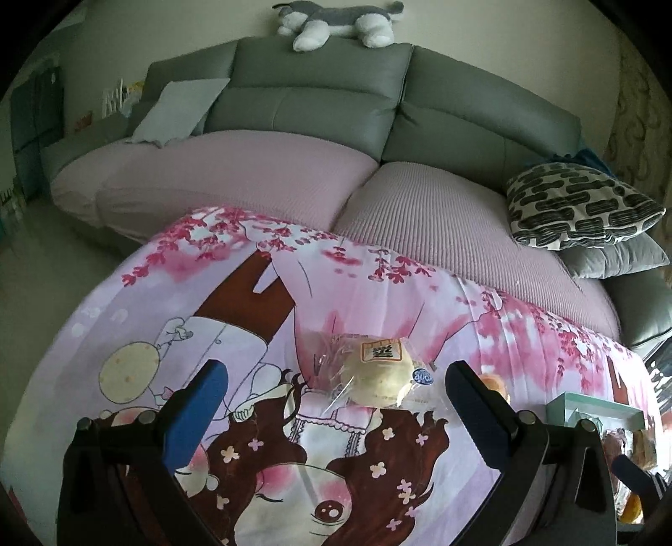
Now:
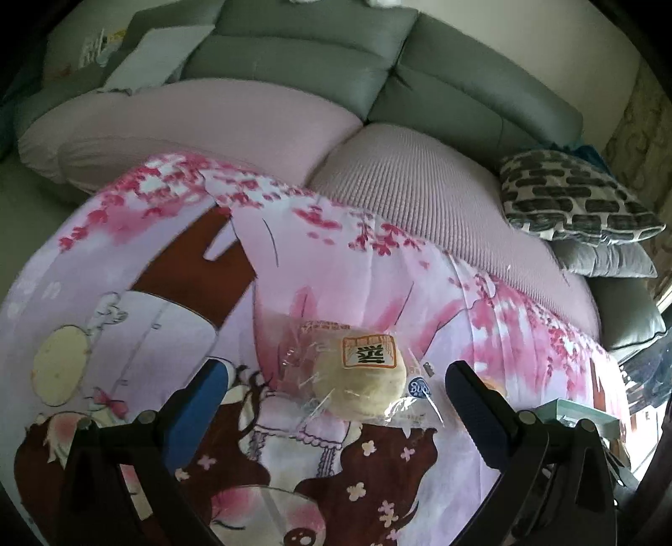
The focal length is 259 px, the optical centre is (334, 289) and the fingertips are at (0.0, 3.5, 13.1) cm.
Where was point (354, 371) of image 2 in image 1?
[370, 364]
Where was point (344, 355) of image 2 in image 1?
[363, 354]
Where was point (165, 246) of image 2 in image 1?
[220, 283]
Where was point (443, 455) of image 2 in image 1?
[454, 443]
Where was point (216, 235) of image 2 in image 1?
[261, 274]
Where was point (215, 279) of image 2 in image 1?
[263, 307]
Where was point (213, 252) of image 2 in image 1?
[260, 287]
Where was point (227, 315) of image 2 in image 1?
[275, 333]
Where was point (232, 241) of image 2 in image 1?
[273, 278]
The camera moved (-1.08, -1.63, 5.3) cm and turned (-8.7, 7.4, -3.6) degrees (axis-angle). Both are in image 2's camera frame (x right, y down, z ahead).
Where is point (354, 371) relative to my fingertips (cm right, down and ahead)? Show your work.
Same point in image 1: (370, 364)
Lens distortion: small
With the camera's turn undone = (370, 364) rotated by (8.7, -7.4, 3.6) degrees = (332, 323)
Disparity in y = 323 - 371 = -48 px
Pixels from centre = 323 - 289 = 34 px
Depth = (focal length * move down - pixels from centre * move ahead) / disparity = (259 * (-1.63) - 34 * 5.3) / (-48) = (-422.17 - 180.2) / (-48) = -602.37 / (-48) = 12.5 cm
Right of the camera = (x - centre x) * depth / focal length = (354 - 334) * 12.5 / 259 = 1.0 cm
Down from the camera = (y - centre y) * depth / focal length = (371 - 289) * 12.5 / 259 = 4.0 cm
Offset = (right, down, depth) - fingertips = (1.0, 4.0, 12.5) - (0.0, 3.5, 13.1) = (1.0, 0.5, -0.6) cm
Would the fingertips close on that exact spot? yes
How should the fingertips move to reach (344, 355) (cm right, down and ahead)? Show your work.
Same point in image 1: (363, 354)
Lens distortion: small
With the camera's turn undone = (363, 354) rotated by (8.7, -7.4, 3.6) degrees = (326, 314)
Disparity in y = 314 - 355 = -41 px
Pixels from centre = 314 - 289 = 25 px
Depth = (focal length * move down - pixels from centre * move ahead) / disparity = (259 * (-1.63) - 25 * 5.3) / (-41) = (-422.17 - 132.5) / (-41) = -554.67 / (-41) = 13.5 cm
Right of the camera = (x - centre x) * depth / focal length = (344 - 334) * 13.5 / 259 = 0.5 cm
Down from the camera = (y - centre y) * depth / focal length = (355 - 289) * 13.5 / 259 = 3.4 cm
Offset = (right, down, depth) - fingertips = (0.5, 3.4, 13.5) - (0.0, 3.5, 13.1) = (0.5, -0.1, 0.4) cm
Would the fingertips close on that exact spot? yes
